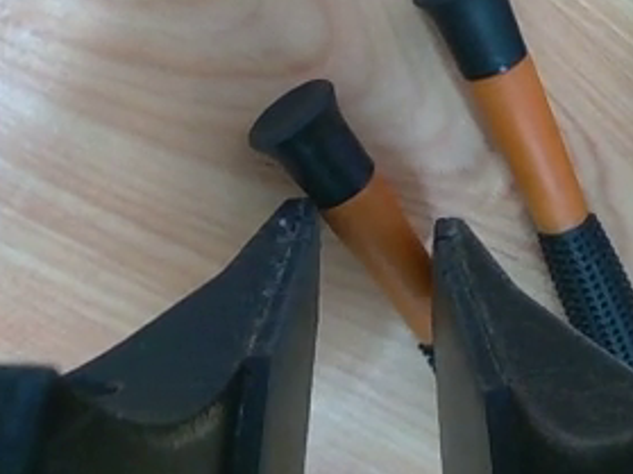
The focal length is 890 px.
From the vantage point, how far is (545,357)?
0.287ft

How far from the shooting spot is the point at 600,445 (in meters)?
0.043

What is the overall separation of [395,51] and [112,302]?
63 millimetres

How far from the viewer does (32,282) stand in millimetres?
148

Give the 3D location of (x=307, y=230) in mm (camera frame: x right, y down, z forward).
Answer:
(-1, -1, 135)

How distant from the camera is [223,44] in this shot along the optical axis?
0.463ft

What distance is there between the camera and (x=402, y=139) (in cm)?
15.2

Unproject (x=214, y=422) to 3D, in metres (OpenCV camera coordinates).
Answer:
(-0.007, 0.013, 0.066)

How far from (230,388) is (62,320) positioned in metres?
0.080

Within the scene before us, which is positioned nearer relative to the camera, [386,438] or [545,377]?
[545,377]

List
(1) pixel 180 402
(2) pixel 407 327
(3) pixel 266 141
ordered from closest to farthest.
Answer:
(1) pixel 180 402 < (3) pixel 266 141 < (2) pixel 407 327

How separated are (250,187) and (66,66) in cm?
3.5

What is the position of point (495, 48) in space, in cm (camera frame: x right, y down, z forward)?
(2.8, -3.0, 13.7)

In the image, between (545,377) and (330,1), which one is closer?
(545,377)

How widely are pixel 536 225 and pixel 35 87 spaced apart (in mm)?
90

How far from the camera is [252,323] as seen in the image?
0.097 metres

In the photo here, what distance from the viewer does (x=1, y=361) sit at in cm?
15.1

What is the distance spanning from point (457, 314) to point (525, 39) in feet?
0.227

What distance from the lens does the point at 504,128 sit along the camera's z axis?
0.146 metres

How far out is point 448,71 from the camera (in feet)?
0.492

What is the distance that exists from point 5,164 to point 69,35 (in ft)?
0.074

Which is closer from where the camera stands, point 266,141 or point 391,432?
point 266,141

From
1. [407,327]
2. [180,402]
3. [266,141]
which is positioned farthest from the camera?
[407,327]
